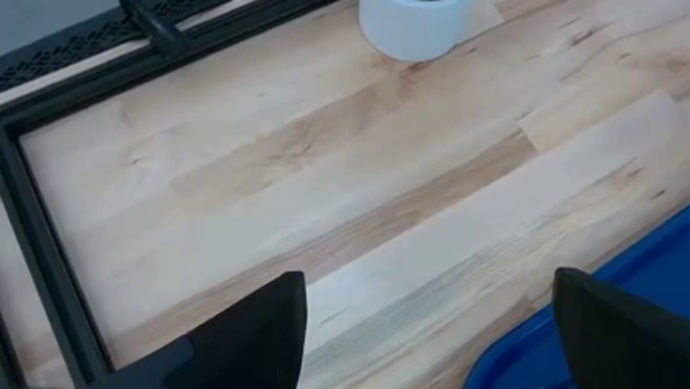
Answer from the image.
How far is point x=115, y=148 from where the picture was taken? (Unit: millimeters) 429 mm
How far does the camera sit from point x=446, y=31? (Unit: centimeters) 43.1 cm
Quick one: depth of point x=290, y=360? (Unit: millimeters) 93 mm
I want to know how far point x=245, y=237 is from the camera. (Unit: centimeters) 40.2 cm
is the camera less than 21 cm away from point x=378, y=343 no
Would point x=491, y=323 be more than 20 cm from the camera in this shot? yes
